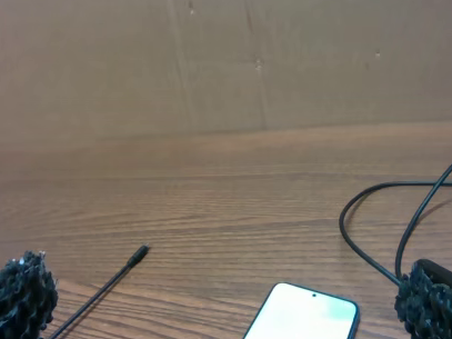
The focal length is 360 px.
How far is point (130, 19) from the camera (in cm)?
64.3
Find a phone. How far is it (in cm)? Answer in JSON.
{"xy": [302, 315], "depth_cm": 28.1}
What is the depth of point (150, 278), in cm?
36.2
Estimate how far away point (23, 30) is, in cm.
73.1
